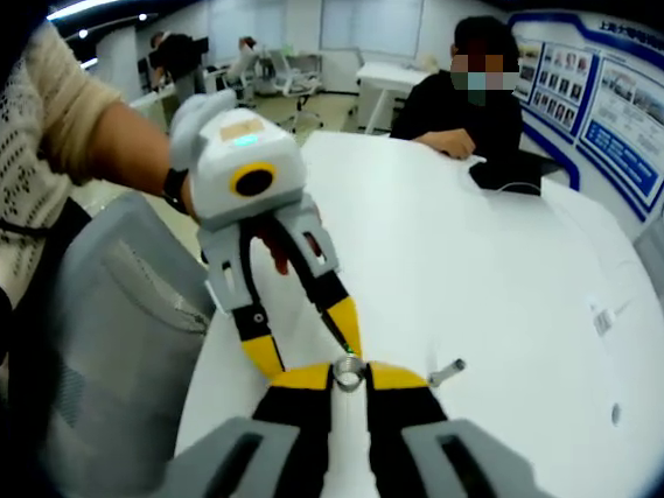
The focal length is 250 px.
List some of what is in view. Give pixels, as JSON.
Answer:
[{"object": "spring", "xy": [347, 370]}]

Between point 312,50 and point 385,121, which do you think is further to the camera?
point 312,50

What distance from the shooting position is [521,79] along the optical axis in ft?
6.979

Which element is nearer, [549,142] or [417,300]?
[417,300]

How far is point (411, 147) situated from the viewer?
560mm

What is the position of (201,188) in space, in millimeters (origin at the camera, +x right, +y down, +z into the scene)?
(-74, -34, 122)

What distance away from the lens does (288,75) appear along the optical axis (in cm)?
204.6

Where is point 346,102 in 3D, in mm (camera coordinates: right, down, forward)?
(194, -2465, 3587)

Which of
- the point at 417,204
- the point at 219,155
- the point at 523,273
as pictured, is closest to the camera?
the point at 219,155

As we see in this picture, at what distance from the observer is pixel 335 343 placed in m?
0.237

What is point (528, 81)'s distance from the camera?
1968 millimetres

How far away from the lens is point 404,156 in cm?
52.0

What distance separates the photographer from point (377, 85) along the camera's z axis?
5.145ft

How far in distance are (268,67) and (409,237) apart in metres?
4.539

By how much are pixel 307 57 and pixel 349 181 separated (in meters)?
4.336

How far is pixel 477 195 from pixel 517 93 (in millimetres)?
3791

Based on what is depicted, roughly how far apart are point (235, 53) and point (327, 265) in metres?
4.708

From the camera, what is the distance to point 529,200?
43.9 centimetres
